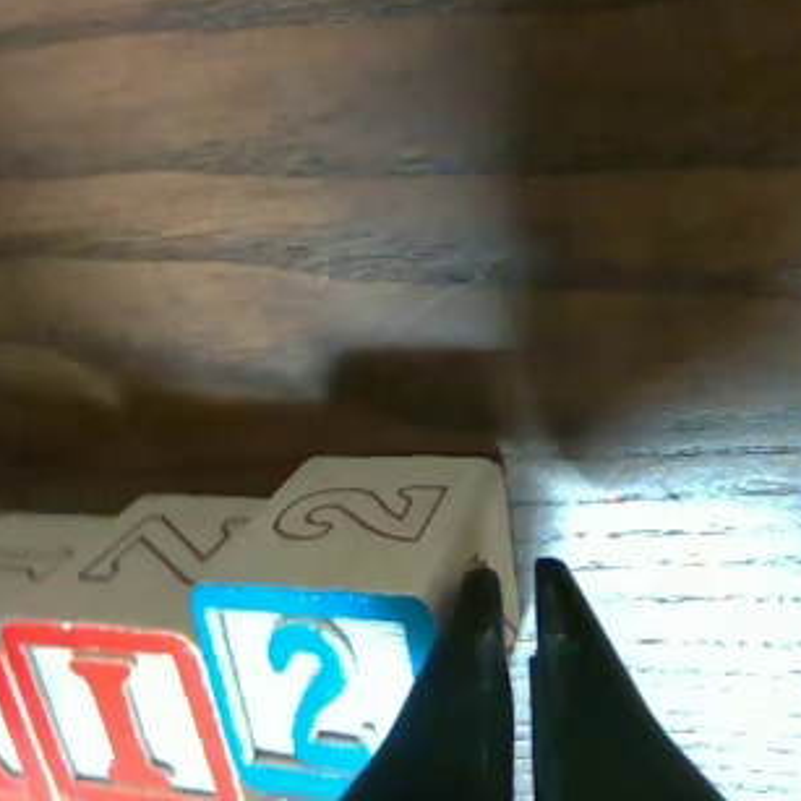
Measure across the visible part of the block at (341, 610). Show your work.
Actual size ≈ 4.4 cm
Edges: (223, 721), (495, 466)
Apparent size = √((495 - 223)² + (721 - 466)²) = 373 px
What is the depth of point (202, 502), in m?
0.12
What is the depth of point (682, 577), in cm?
11.2
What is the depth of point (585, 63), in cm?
9.3
